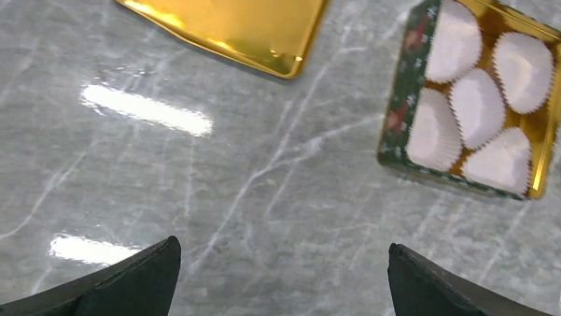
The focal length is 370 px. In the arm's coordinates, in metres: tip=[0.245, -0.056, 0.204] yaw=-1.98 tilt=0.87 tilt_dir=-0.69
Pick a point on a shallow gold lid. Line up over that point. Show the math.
Shallow gold lid: at (259, 23)
Spot straight below the gripper: (225, 214)
Error right in the picture ≈ 0.029 m
Error up in the picture ≈ 0.173 m
Picture right, in the arm's axes = (cos(yaw), sin(yaw)) = (cos(-1.98), sin(-1.98)) = (-0.398, -0.917)
Picture up, in the arm's axes = (-sin(yaw), cos(yaw)) = (0.917, -0.398)
Move = error right × picture right + error up × picture up = 0.029 × (-0.398, -0.917) + 0.173 × (0.917, -0.398) = (0.147, -0.095) m
Goal = tip + move = (0.245, -0.056) + (0.147, -0.095) = (0.392, -0.151) m
Distance to move = √(0.147² + (-0.095)²) = 0.175 m
Lined up to begin with (within 0.02 m)? 0.175 ≥ 0.02, so no
